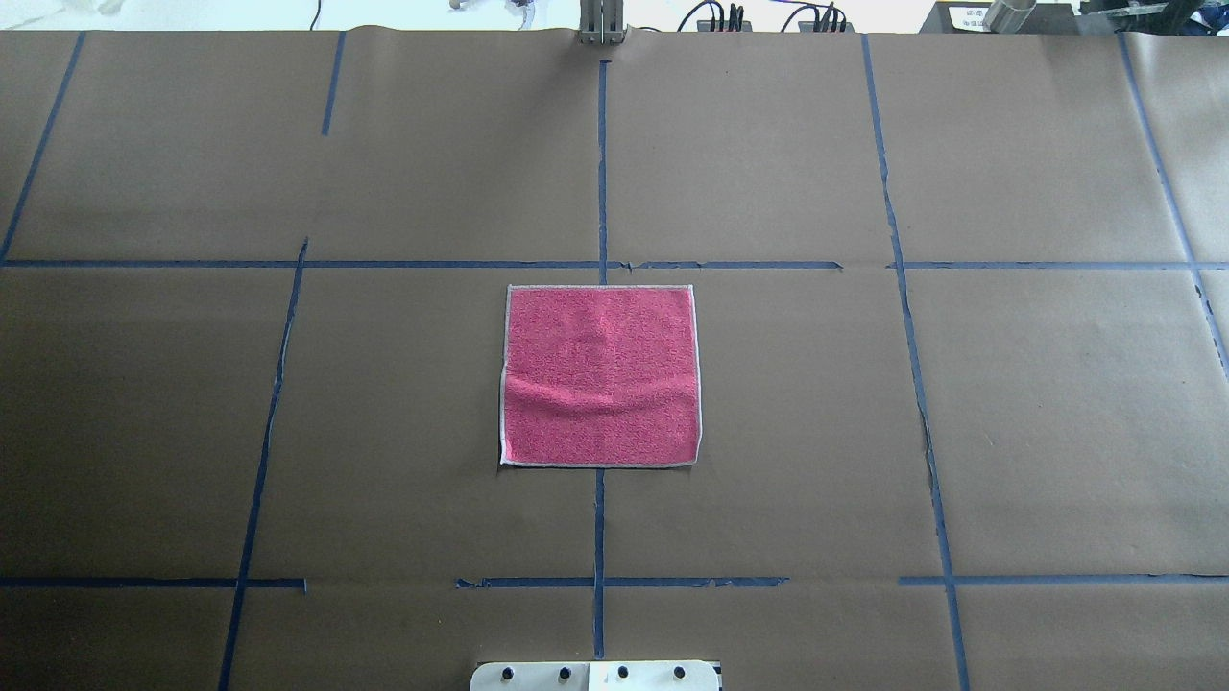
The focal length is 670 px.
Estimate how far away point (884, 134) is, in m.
0.977
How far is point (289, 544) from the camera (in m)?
0.767
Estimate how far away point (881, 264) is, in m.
0.899
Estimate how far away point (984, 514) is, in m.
0.788
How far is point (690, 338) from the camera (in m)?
0.857
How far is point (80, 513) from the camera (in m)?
0.773
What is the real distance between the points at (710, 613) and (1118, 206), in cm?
79.4
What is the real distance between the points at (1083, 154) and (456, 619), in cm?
105.3
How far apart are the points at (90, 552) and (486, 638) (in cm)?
46.2
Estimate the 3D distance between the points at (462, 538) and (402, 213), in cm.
44.9
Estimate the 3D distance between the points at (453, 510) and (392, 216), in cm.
41.2
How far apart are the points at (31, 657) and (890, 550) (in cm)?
94.5
